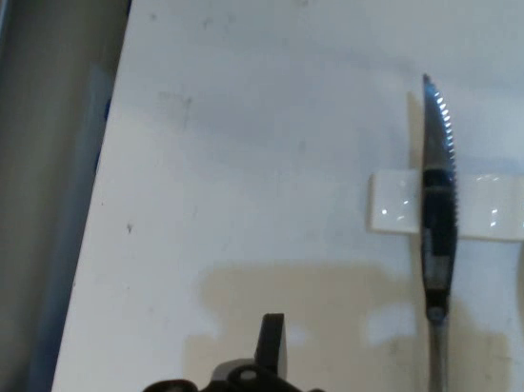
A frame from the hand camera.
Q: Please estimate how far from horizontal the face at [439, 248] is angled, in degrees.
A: 10
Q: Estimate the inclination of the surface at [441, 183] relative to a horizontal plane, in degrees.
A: 14
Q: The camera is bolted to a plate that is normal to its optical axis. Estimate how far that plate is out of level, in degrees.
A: 16
